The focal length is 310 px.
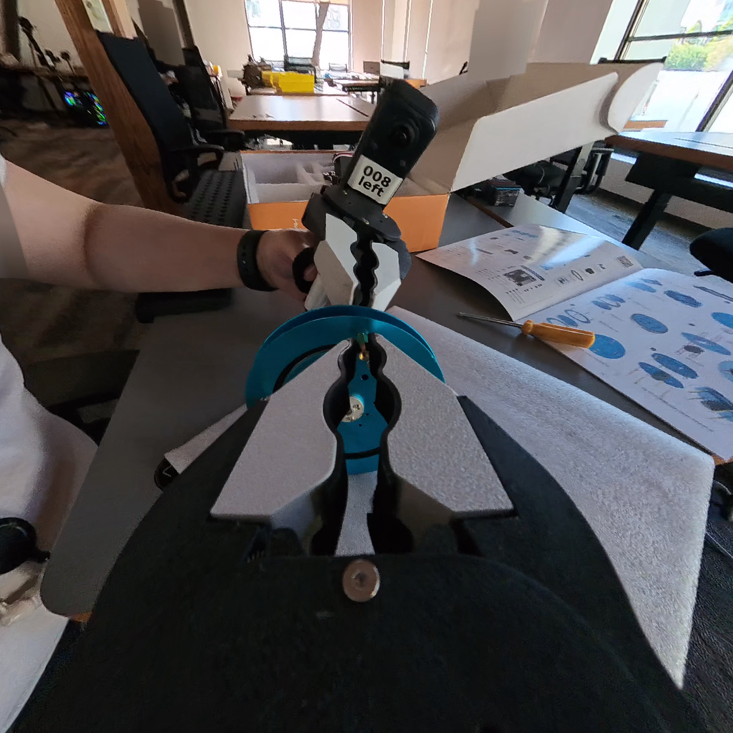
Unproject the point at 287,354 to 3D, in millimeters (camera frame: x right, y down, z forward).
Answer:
(-42, -6, 165)

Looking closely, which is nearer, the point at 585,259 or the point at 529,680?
the point at 529,680

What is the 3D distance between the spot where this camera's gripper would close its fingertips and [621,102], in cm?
59.4

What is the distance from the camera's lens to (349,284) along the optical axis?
180mm

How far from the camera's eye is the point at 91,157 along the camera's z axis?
393.2cm

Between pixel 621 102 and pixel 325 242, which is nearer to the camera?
pixel 325 242

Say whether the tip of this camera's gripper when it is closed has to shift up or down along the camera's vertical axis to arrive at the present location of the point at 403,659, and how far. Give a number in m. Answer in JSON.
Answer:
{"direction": "down", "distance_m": 0.053}

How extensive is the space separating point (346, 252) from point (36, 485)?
0.269m

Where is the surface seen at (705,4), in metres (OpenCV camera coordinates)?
(2.763, -2.950, 2.505)

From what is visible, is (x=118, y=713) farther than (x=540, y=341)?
No

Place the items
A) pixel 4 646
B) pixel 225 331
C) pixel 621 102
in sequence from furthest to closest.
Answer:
pixel 621 102, pixel 225 331, pixel 4 646

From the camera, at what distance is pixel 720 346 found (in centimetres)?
33.3

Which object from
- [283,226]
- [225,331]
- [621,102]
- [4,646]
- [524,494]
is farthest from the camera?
[621,102]

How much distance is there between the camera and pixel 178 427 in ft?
0.813

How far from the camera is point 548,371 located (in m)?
0.313

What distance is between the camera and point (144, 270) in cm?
33.3

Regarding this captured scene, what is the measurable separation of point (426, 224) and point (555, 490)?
0.480 meters

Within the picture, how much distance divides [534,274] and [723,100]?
388.3cm

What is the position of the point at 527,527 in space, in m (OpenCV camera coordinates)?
(0.032, 0.032, 0.061)

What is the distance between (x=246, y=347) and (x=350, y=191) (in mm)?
181

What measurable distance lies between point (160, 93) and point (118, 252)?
79.24 inches

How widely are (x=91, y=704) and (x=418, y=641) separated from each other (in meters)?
0.042

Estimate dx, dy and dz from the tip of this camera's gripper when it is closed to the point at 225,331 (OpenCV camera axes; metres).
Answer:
(-0.154, -0.025, 0.185)

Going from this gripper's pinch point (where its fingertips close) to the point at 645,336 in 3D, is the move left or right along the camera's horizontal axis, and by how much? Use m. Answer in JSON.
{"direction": "right", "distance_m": 0.316}

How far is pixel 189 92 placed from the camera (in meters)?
2.639

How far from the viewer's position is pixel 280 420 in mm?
88

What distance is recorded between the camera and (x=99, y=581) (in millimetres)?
173
